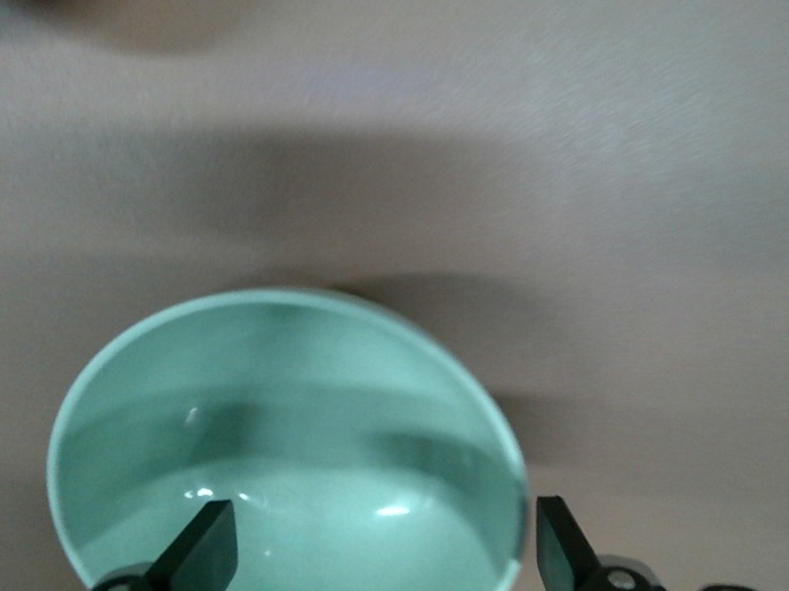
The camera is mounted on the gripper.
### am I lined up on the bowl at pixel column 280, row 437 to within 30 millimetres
No

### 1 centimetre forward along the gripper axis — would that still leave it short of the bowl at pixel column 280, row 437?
Yes

